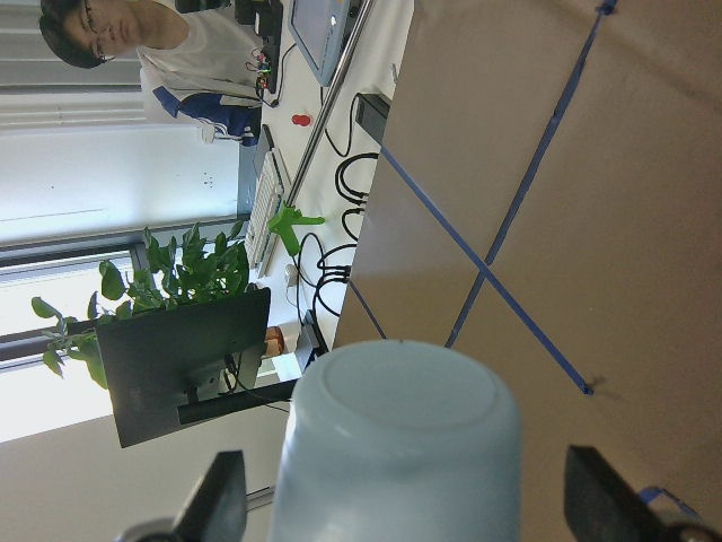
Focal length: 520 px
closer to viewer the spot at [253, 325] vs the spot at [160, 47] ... the spot at [253, 325]
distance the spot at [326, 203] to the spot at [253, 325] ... 29.5cm
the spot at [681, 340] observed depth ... 36.5cm
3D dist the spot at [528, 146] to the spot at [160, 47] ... 126.0cm
